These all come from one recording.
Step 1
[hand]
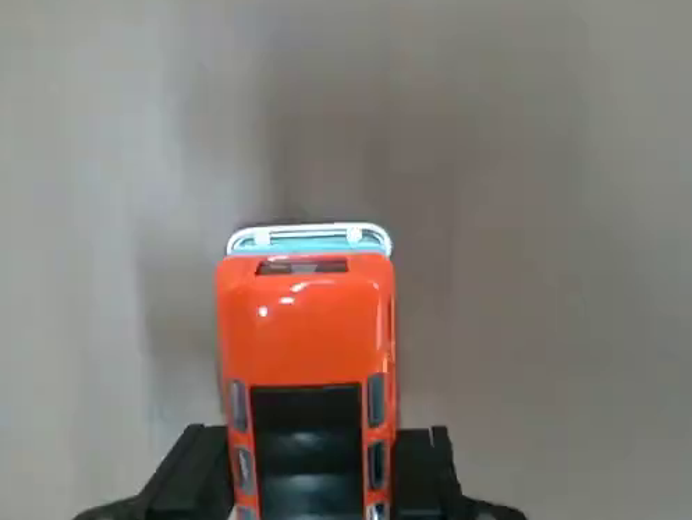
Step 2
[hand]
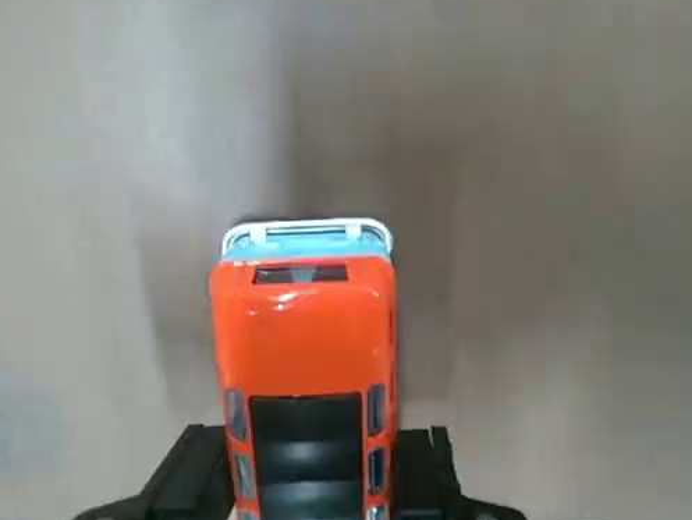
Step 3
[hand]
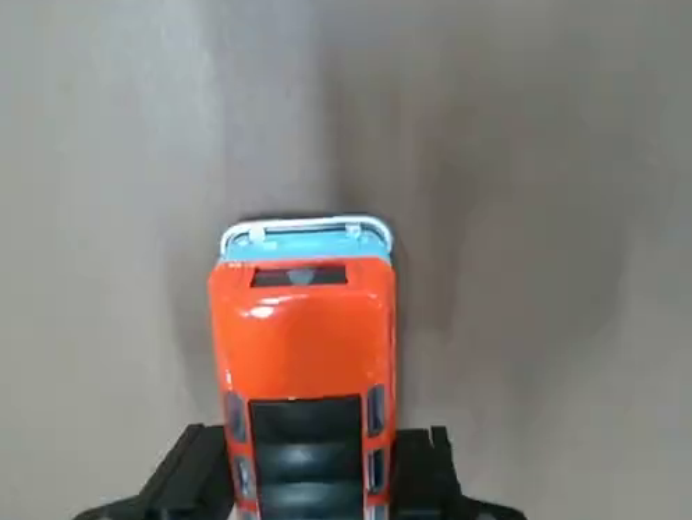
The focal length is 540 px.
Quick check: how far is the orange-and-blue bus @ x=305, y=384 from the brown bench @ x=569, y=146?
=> 10 cm
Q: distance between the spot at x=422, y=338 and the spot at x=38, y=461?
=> 15 cm
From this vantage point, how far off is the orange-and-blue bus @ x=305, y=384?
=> 13 cm
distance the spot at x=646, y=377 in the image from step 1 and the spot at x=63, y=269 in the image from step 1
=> 21 cm
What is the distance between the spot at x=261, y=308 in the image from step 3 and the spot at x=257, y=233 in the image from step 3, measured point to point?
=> 4 cm
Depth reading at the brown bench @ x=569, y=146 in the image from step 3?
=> 16 cm
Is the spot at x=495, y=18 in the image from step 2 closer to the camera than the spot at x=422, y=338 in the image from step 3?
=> Yes
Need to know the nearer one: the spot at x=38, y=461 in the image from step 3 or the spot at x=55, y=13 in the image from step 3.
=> The spot at x=55, y=13 in the image from step 3
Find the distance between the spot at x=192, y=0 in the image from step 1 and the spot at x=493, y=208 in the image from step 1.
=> 11 cm
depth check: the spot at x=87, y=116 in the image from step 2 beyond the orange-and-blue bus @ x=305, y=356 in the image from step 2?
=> Yes
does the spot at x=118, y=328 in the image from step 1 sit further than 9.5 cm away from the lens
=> Yes
